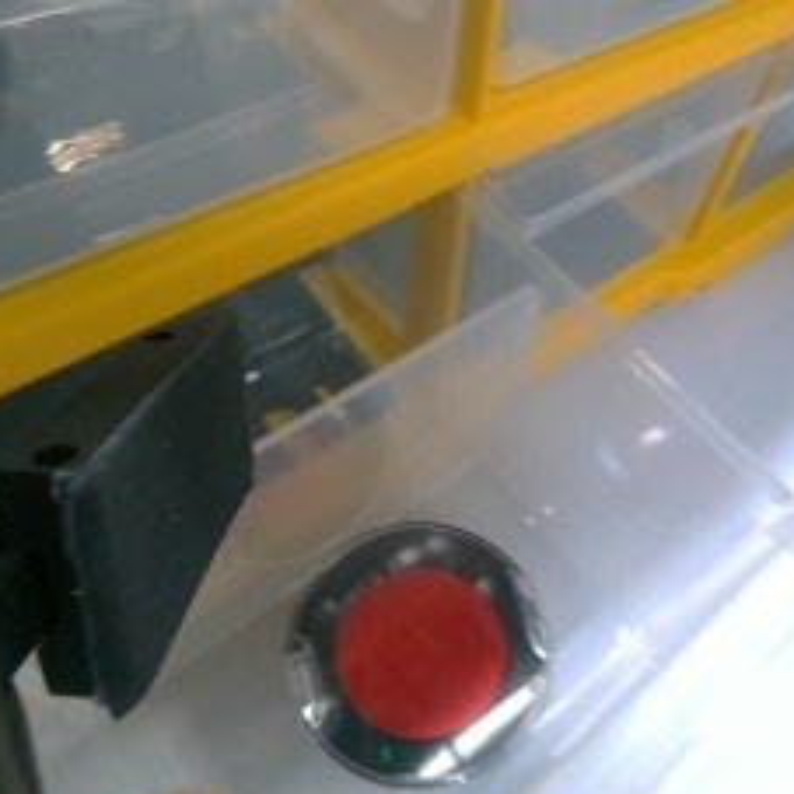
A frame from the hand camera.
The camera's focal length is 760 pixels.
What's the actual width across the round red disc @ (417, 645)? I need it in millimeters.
About 38 millimeters across.
